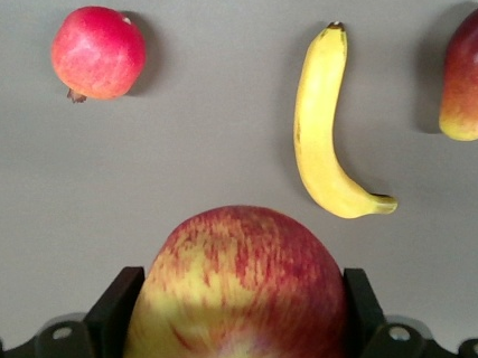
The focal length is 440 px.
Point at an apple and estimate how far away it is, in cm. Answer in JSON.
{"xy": [240, 313], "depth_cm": 11.5}
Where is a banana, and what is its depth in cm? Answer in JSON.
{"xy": [329, 186], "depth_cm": 40.1}
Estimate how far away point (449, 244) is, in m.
0.45
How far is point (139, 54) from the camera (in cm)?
37.0
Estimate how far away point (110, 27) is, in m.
0.35
